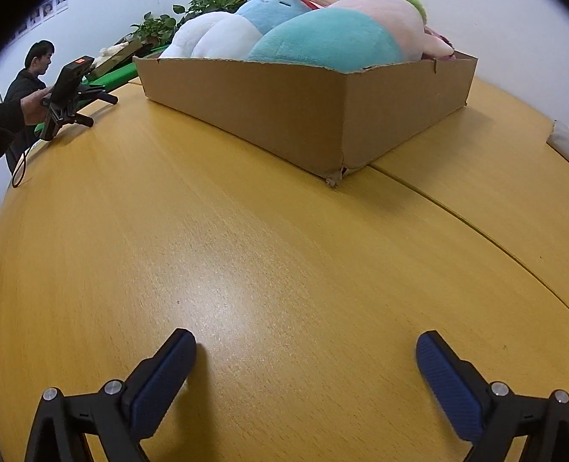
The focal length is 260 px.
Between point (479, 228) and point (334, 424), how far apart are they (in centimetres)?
15.9

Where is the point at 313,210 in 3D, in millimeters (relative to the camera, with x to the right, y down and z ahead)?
(19, -13, 167)

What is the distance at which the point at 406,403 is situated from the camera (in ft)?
0.28

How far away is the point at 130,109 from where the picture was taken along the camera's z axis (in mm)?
380

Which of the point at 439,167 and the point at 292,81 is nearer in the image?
the point at 292,81

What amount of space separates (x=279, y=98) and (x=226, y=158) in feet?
0.25

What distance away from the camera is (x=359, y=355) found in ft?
0.34

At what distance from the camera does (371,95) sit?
5.51 inches

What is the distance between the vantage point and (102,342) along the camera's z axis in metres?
0.11

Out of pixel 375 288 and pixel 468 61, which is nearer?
pixel 375 288

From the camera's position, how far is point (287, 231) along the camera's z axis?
0.16 metres

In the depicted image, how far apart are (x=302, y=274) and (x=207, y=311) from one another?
0.05 m

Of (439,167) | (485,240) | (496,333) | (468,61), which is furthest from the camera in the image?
(468,61)

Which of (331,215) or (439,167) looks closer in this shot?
(331,215)

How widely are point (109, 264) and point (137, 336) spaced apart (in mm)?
63

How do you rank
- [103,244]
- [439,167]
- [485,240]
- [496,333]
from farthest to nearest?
[439,167], [103,244], [485,240], [496,333]

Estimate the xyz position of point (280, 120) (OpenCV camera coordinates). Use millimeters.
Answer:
(-4, -79, 175)

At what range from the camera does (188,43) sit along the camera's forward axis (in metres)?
0.29

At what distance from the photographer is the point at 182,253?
152mm

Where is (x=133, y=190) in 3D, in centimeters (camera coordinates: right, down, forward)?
(-13.4, -3.8, 20.3)

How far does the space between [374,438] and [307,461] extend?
3.0 cm

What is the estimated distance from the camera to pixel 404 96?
16.7 cm

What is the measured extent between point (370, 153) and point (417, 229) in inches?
2.69
